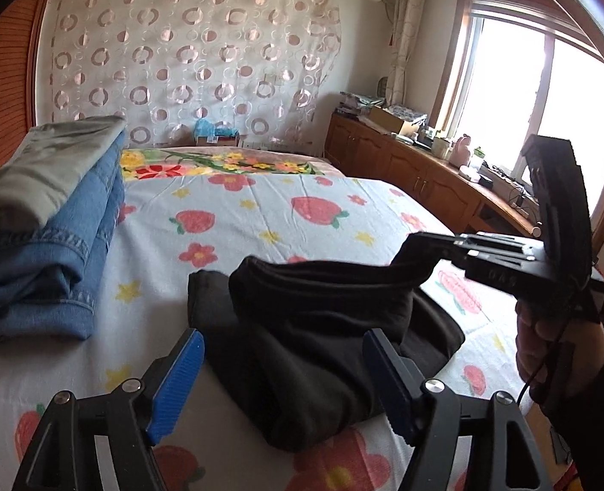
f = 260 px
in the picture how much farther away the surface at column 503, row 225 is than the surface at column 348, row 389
About 2.9 feet
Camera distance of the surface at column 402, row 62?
About 5.2 feet
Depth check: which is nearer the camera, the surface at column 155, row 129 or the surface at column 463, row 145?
The surface at column 463, row 145
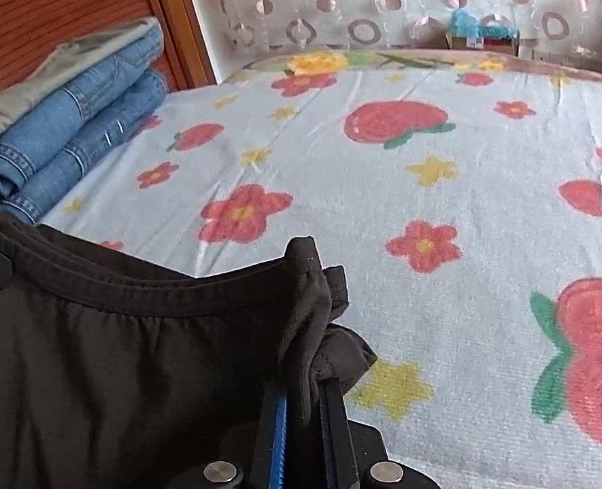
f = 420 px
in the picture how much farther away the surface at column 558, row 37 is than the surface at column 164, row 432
About 4.4 feet
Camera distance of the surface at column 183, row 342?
About 0.5 feet
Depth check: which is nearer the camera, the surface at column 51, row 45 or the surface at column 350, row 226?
The surface at column 350, row 226
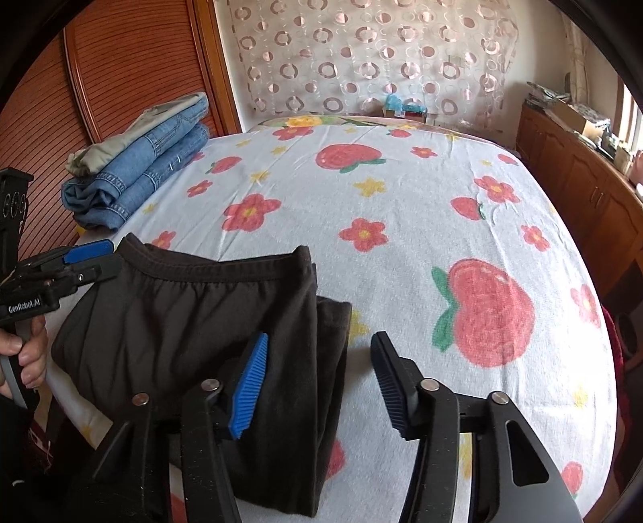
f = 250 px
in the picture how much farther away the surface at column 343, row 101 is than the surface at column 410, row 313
About 4.7 feet
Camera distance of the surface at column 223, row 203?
About 0.8 feet
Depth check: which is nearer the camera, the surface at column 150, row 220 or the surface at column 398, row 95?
The surface at column 150, row 220
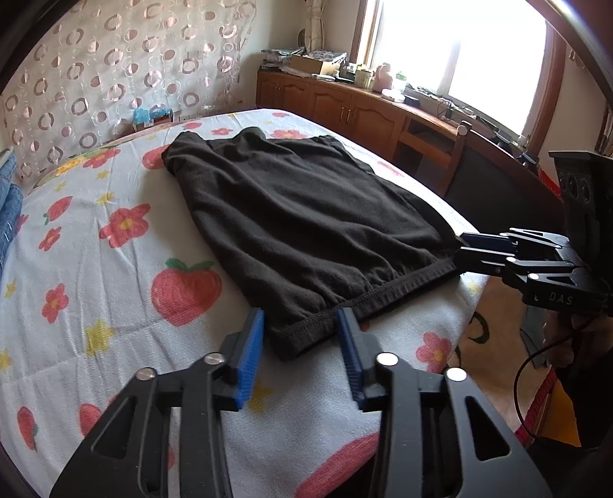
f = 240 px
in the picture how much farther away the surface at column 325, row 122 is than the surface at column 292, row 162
About 3.7 feet
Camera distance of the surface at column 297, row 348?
About 0.4 feet
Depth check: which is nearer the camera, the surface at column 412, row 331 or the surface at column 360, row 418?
The surface at column 360, row 418
